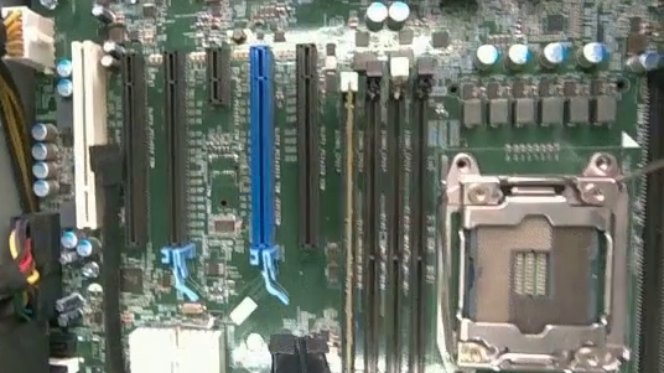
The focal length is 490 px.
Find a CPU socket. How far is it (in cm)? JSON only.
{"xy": [530, 270], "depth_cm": 21.0}
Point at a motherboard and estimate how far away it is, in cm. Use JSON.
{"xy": [232, 208], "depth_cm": 23.1}
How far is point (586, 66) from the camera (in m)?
0.202
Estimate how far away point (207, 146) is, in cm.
23.1
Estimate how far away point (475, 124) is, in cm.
20.6
